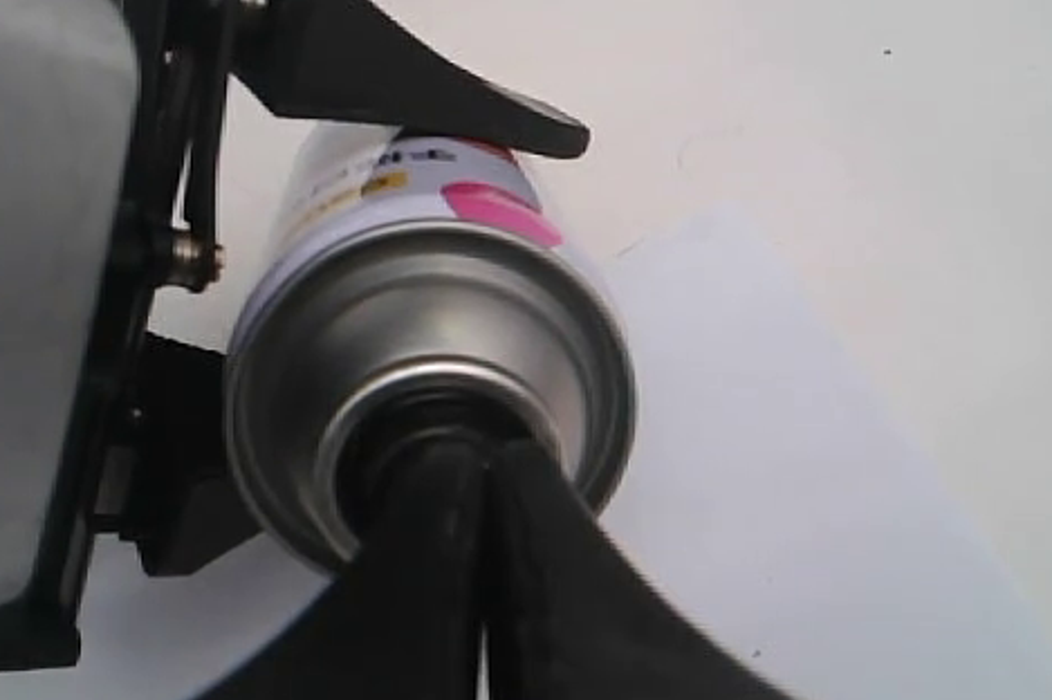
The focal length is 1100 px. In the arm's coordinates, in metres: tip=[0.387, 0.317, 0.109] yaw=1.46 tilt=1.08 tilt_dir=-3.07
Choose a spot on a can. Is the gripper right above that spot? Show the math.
Can: pixel (427, 337)
Spot straight below the gripper: below the image
Error right in the image ≈ -0.008 m
Error up in the image ≈ 0.033 m
Image right, in the arm's axes = (cos(yaw), sin(yaw)) = (cos(1.46), sin(1.46)) = (0.111, 0.994)
Image up, in the arm's axes = (-sin(yaw), cos(yaw)) = (-0.994, 0.111)
Move = error right · image right + error up · image up = -0.008 · (0.111, 0.994) + 0.033 · (-0.994, 0.111) = (-0.034, -0.004) m
Goal = tip + move = (0.387, 0.317) + (-0.034, -0.004) = (0.353, 0.313) m
Distance to move = √((-0.034)² + (-0.004)²) = 0.034 m
Lined up (within 0.02 m)? 0.034 ≥ 0.02, so no
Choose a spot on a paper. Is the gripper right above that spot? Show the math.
Paper: pixel (833, 517)
Spot straight below the gripper: below the image
Error right in the image ≈ 0.044 m
Error up in the image ≈ 0.066 m
Image right, in the arm's axes = (cos(yaw), sin(yaw)) = (cos(1.46), sin(1.46)) = (0.111, 0.994)
Image up, in the arm's axes = (-sin(yaw), cos(yaw)) = (-0.994, 0.111)
Move = error right · image right + error up · image up = 0.044 · (0.111, 0.994) + 0.066 · (-0.994, 0.111) = (-0.061, 0.051) m
Goal = tip + move = (0.387, 0.317) + (-0.061, 0.051) = (0.326, 0.368) m
Distance to move = √((-0.061)² + 0.051²) = 0.080 m
Lined up (within 0.02 m)? 0.080 ≥ 0.02, so no
